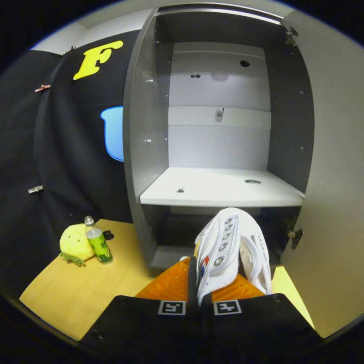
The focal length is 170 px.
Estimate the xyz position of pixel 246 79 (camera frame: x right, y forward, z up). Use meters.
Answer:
(0.207, 0.434, 0.411)

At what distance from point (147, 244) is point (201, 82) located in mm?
573

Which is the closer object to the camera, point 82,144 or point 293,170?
point 293,170

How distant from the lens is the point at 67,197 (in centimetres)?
75.2

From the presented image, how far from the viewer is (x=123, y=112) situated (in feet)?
0.840

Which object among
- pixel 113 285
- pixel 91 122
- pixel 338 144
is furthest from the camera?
pixel 91 122

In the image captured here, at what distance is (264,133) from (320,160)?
0.994ft

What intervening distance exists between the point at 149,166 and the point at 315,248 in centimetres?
39.3

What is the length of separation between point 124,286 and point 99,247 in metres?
0.161

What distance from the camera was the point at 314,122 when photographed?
22.6 cm

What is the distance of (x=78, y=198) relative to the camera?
29.86 inches

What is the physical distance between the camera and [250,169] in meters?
0.528

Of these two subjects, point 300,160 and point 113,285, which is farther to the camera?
point 113,285

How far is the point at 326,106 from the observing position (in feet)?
0.560

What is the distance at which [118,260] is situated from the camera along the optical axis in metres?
0.468

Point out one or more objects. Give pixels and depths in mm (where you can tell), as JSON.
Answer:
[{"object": "white sneaker", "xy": [229, 250]}, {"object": "yellow plush toy", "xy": [75, 245], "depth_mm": 442}, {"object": "shoe cabinet", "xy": [141, 151], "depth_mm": 318}, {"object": "green bottle", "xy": [98, 243], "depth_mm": 443}, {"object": "cabinet door", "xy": [358, 177]}, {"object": "wooden desk", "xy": [85, 298]}]

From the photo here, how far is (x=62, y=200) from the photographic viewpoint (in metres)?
0.752

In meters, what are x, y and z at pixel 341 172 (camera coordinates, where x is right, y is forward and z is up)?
(0.234, 0.160, 0.020)
